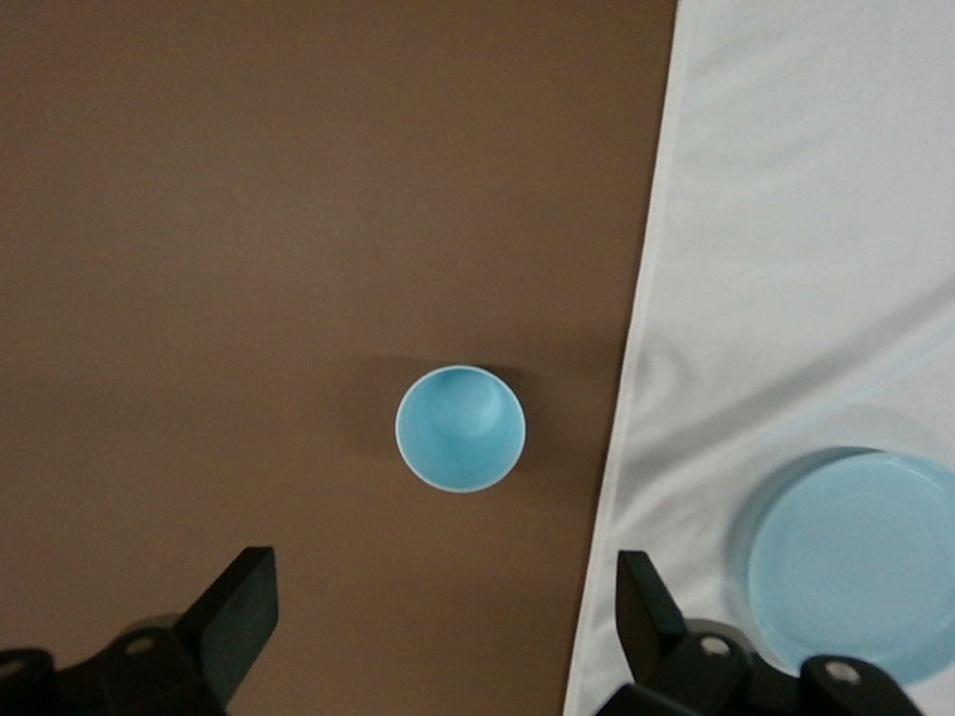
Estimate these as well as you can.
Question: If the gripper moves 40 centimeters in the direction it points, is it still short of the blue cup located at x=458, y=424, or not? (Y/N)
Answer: N

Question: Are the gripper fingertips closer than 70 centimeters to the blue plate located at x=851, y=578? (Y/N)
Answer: Y

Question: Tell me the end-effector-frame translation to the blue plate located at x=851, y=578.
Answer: right by 29.1 centimeters, down by 12.4 centimeters and forward by 26.3 centimeters

